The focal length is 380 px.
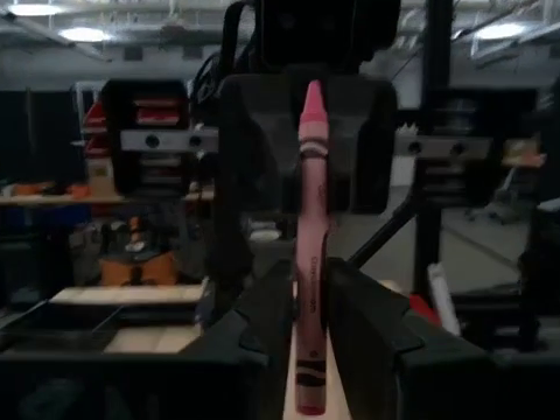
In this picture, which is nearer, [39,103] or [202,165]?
[202,165]

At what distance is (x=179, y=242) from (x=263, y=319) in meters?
3.058

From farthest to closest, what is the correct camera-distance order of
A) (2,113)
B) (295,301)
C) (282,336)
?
(2,113) > (295,301) > (282,336)

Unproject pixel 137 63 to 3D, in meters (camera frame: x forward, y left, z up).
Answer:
(4.344, 1.647, 1.686)

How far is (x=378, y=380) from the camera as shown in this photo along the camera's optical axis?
6.7 cm

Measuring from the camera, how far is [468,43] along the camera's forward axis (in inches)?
171.18

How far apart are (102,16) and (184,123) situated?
4.782 metres

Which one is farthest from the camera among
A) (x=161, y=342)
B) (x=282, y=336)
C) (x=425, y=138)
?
(x=161, y=342)

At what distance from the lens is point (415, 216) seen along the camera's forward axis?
0.674 metres

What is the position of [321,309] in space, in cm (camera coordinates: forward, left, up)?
(9.8, -1.1, -2.6)

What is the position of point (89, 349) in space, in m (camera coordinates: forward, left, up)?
(0.577, 0.294, -0.215)

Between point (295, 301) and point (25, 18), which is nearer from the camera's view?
point (295, 301)

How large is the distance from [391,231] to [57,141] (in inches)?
158.36

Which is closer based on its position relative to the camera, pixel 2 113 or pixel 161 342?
pixel 161 342

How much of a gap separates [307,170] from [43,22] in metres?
4.987

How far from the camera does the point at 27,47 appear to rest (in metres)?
4.192

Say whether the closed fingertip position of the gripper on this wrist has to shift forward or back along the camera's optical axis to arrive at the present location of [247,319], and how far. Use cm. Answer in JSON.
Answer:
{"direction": "back", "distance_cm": 4.1}

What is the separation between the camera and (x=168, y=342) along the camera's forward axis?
0.633 metres

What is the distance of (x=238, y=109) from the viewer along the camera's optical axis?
0.158m

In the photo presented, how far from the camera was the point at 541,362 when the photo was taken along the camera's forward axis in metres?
0.035

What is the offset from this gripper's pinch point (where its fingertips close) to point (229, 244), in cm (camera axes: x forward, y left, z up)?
(53.6, 9.7, -3.9)

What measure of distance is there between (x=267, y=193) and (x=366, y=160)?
53 mm

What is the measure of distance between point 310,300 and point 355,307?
0.87 inches

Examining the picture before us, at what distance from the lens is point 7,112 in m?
3.758

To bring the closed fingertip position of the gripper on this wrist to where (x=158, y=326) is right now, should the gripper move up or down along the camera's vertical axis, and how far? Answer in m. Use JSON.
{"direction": "down", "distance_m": 0.192}

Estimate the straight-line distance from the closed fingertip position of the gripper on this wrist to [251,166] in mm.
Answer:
70

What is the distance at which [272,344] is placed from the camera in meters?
0.061
